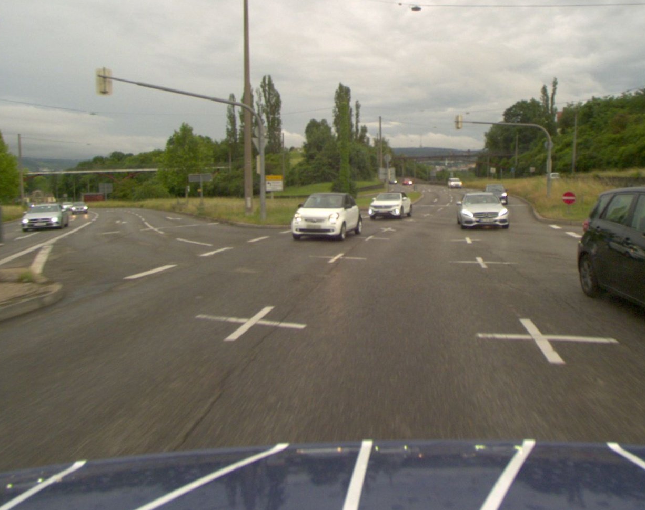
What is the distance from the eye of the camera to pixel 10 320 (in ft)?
22.2

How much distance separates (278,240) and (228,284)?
23.4 ft

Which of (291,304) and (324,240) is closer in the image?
(291,304)

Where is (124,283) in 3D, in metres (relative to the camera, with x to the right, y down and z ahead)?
(-3.73, 0.50, 9.73)

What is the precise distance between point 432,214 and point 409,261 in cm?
2010

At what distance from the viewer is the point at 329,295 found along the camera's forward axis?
791 centimetres

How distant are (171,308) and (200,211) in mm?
26920

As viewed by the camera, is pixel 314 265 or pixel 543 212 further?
pixel 543 212

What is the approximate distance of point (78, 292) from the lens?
8.97m

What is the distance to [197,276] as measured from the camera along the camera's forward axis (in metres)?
10.1

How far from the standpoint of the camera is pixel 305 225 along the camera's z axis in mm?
15047

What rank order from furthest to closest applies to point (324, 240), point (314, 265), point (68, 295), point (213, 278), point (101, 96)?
1. point (101, 96)
2. point (324, 240)
3. point (314, 265)
4. point (213, 278)
5. point (68, 295)

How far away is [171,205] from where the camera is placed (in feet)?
178

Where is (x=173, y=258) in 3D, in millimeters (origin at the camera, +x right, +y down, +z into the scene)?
(-3721, 36, 12701)

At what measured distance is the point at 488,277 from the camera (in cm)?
908

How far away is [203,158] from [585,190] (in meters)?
49.4

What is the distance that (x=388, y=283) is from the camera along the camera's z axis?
8655 millimetres

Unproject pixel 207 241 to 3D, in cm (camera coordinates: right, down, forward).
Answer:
(-379, -52, 1653)

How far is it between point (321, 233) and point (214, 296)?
284 inches

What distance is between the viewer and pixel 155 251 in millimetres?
14541

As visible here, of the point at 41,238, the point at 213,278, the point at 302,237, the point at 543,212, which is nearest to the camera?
the point at 213,278

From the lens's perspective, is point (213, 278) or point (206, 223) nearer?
point (213, 278)

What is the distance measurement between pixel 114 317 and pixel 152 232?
1486 centimetres
